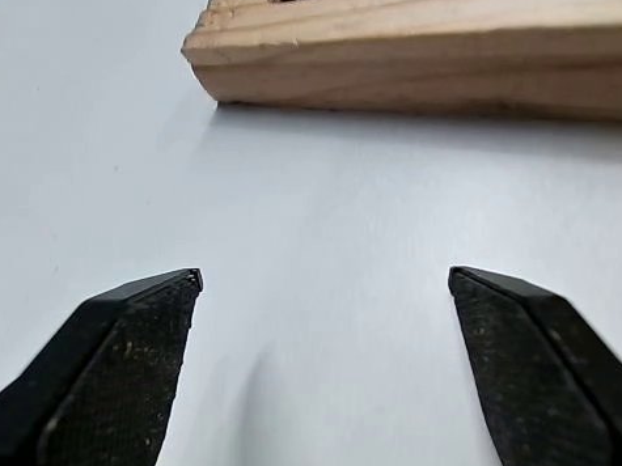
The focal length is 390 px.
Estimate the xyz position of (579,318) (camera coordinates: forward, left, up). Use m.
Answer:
(0.064, -0.043, -0.014)

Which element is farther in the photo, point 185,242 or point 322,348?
point 185,242

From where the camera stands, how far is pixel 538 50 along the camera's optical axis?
0.353 feet

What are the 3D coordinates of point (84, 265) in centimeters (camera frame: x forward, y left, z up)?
(16.9, 9.6, -1.4)

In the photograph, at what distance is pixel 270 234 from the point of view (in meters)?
0.140

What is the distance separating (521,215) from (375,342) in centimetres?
5.3

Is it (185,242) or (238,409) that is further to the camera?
(185,242)

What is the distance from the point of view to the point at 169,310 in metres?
0.085

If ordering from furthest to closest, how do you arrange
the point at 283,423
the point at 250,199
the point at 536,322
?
1. the point at 250,199
2. the point at 283,423
3. the point at 536,322

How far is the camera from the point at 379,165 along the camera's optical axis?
13.7 cm

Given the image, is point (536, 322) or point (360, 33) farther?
point (360, 33)

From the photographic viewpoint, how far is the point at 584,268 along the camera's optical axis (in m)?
0.096

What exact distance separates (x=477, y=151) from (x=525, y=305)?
2.78 inches

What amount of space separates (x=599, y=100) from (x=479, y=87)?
0.103 feet

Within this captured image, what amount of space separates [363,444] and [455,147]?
0.092m

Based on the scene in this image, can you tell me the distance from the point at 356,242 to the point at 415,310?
1.14 inches

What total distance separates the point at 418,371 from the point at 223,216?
9.2 centimetres

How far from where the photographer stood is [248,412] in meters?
0.109

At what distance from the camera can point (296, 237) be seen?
0.444 feet

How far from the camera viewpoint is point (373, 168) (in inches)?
5.40

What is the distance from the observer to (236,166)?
16.5 cm

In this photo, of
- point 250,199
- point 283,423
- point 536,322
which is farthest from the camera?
point 250,199

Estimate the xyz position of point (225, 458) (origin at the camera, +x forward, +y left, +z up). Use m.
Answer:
(0.104, 0.023, -0.061)
